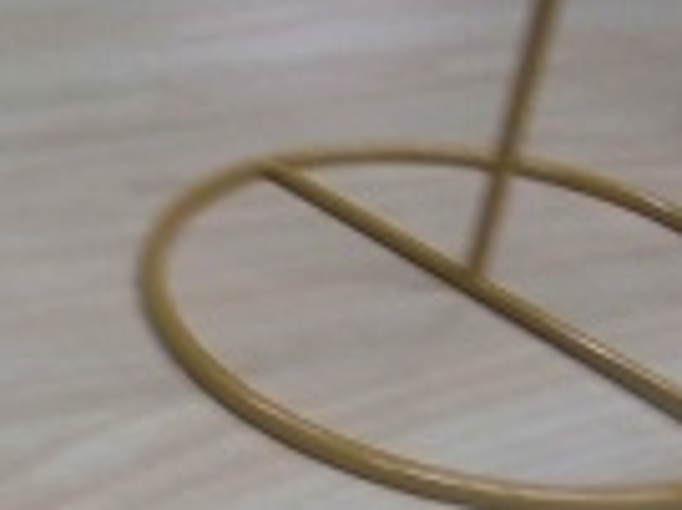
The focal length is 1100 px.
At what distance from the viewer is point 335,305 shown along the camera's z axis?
268 millimetres

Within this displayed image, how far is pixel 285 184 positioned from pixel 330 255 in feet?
0.129

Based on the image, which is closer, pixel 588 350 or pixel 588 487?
pixel 588 487

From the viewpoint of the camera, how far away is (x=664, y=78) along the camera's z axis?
1.443ft

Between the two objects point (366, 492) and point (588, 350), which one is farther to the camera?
point (588, 350)

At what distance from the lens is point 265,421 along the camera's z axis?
0.221 m

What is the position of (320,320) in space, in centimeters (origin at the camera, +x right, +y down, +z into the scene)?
(-0.5, 1.5, 26.2)

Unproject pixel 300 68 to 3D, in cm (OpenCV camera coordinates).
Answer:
(-1.6, -6.6, 40.8)

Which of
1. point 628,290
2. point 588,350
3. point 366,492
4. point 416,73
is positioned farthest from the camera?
point 416,73

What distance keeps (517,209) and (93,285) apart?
127 mm

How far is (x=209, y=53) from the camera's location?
0.413 meters

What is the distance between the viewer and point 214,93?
1.248ft

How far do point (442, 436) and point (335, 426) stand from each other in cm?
2.1

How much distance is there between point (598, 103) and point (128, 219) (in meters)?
0.186

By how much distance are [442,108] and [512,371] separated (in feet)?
0.510

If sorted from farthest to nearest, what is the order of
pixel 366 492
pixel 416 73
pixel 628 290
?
pixel 416 73, pixel 628 290, pixel 366 492

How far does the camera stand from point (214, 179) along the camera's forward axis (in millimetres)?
311

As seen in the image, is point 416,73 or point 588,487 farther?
point 416,73

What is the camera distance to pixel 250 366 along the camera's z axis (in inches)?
9.48

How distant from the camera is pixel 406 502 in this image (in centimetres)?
21.0

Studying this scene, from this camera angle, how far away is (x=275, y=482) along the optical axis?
210mm

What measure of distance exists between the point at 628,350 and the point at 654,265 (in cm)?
4.5

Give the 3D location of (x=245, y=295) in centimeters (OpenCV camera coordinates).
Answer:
(-2.3, 1.0, 26.6)
